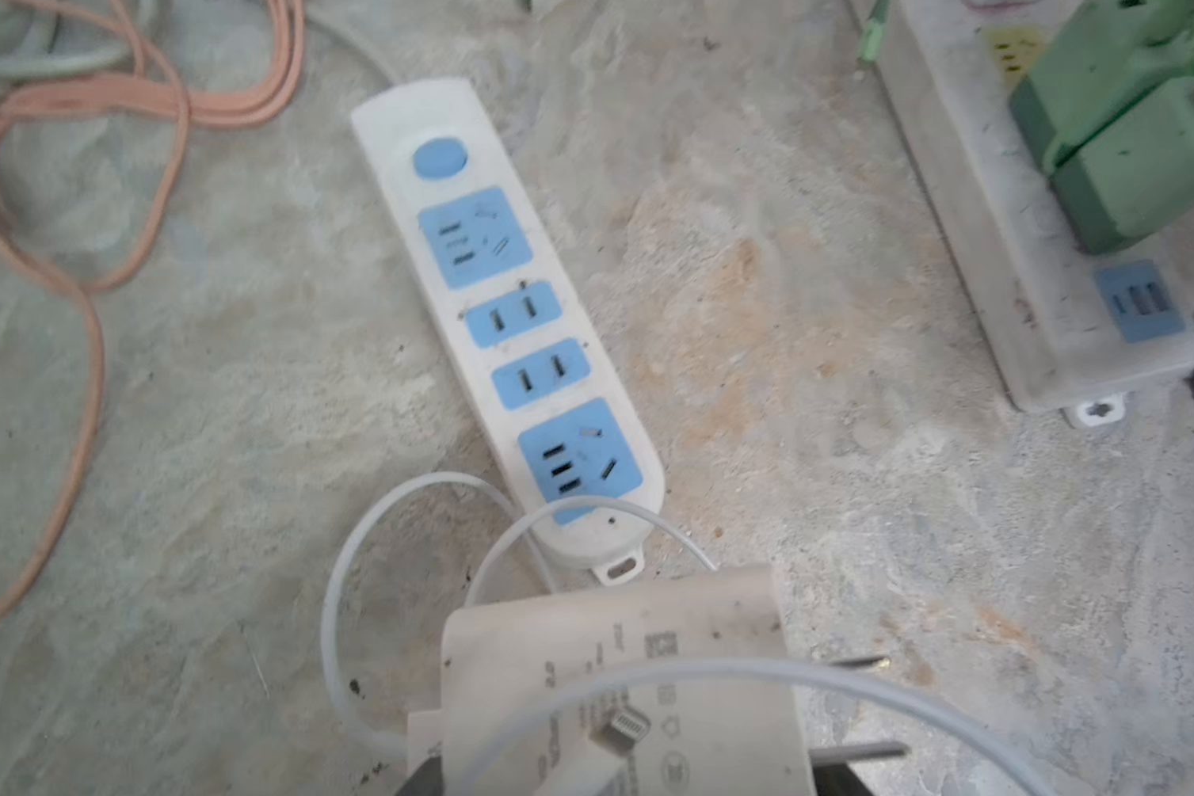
(1) Does the white power strip measure narrower than 8cm?
a) Yes b) No
Solution: a)
(2) If the white power strip were pushed to the plug, would it move closer to the viewer or farther from the viewer?
a) farther b) closer
Solution: b)
(3) Image-space vertical direction needed to move the plug onto the white power strip: up or down?
a) up b) down
Solution: a)
